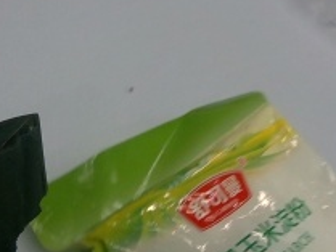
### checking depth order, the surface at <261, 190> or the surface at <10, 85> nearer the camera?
the surface at <261, 190>

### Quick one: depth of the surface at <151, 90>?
244 mm

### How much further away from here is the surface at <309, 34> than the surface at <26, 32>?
76 mm

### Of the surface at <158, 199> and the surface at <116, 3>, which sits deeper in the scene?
the surface at <116, 3>

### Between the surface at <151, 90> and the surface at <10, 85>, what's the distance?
91 mm

